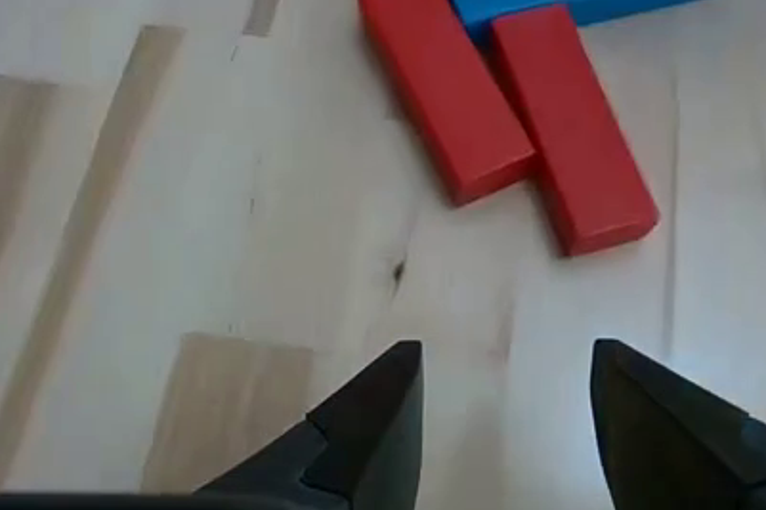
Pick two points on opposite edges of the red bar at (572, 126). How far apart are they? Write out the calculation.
Actual span ~ 2.4 cm
Endpoints: (535, 143), (610, 110)
Apparent span = sqrt((610 - 535)**2 + (143 - 110)**2) = 82 px
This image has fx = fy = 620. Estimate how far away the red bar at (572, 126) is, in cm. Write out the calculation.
Depth = focal length * actual span / apparent span = 620 * 2.4 / 82 = 18.1 cm
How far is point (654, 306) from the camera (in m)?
0.171
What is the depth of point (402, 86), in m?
0.182
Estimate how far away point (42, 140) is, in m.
0.191
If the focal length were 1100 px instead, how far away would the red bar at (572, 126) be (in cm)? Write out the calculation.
Depth = focal length * actual span / apparent span = 1100 * 2.4 / 82 = 32.2 cm
